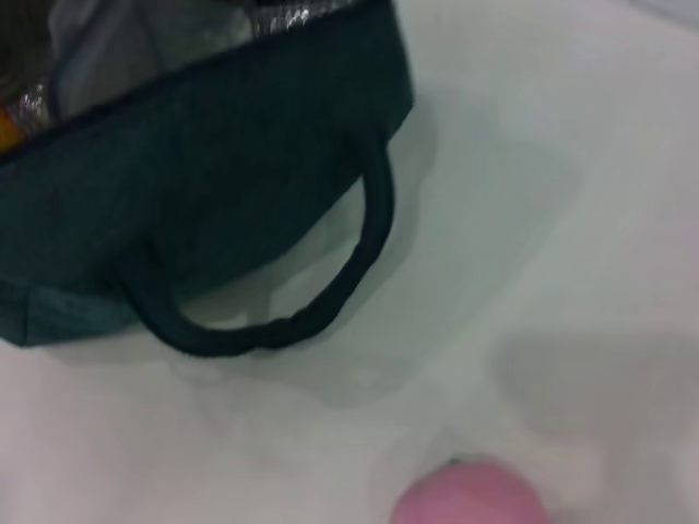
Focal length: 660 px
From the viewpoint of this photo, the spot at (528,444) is 0.337 m away.
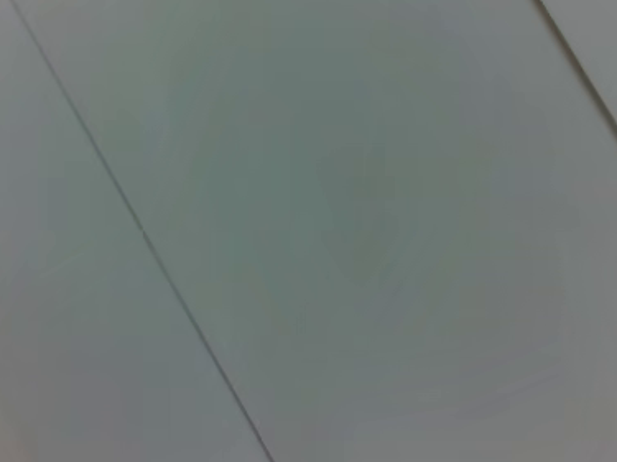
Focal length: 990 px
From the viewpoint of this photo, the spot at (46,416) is 0.930 m away.
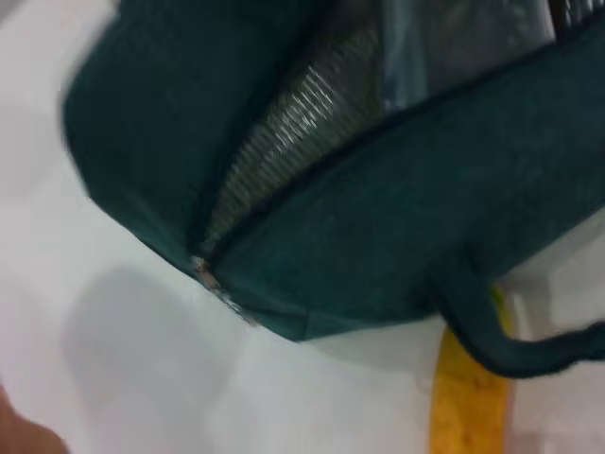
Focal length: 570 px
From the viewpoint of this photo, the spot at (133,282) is 0.425 m away.
